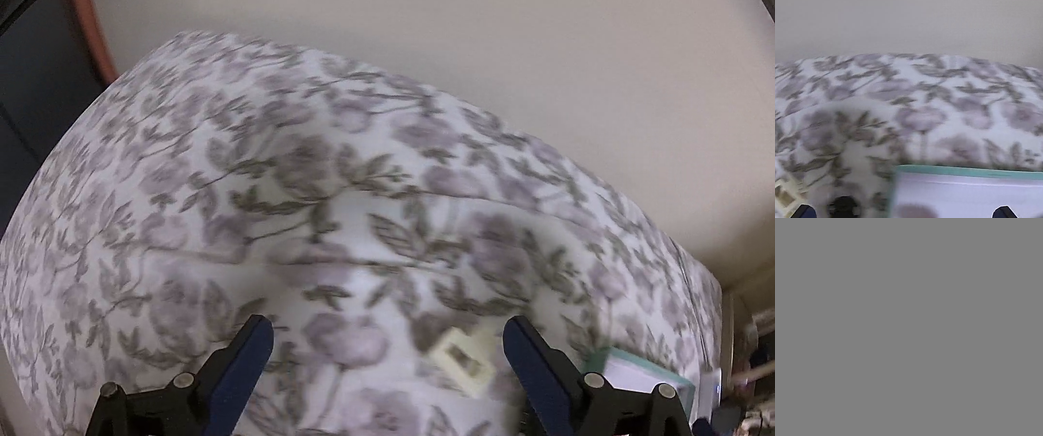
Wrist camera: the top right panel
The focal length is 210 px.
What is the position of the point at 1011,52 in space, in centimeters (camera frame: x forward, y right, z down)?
(36.4, 19.5, -11.4)

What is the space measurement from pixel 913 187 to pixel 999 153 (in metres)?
0.117

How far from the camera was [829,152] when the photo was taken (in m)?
0.270

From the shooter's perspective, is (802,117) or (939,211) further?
(802,117)

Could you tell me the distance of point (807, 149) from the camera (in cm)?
27.6

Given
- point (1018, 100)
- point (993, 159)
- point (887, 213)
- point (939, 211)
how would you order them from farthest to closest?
point (1018, 100) → point (993, 159) → point (939, 211) → point (887, 213)

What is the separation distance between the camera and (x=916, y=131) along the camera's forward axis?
0.917 ft

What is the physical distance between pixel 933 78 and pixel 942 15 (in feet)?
0.388

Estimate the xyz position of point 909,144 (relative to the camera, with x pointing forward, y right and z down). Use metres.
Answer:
(0.267, 0.001, 0.045)

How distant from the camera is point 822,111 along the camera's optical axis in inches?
12.49

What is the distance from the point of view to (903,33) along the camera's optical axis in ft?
1.251

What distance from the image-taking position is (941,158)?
0.823ft

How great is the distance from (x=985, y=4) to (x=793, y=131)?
0.377 meters

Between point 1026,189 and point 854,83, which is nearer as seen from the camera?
point 1026,189

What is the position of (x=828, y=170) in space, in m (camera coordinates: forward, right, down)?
(0.253, -0.105, 0.077)

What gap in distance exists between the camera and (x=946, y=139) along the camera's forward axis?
26.8 cm

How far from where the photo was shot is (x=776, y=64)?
17.94 inches

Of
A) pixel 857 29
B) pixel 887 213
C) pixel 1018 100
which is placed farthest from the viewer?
pixel 857 29

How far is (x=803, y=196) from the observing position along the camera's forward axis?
0.751 feet

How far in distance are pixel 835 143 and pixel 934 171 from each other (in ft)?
0.474

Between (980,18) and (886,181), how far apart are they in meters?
0.307

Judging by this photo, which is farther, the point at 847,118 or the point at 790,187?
the point at 847,118

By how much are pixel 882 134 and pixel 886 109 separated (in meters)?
0.044
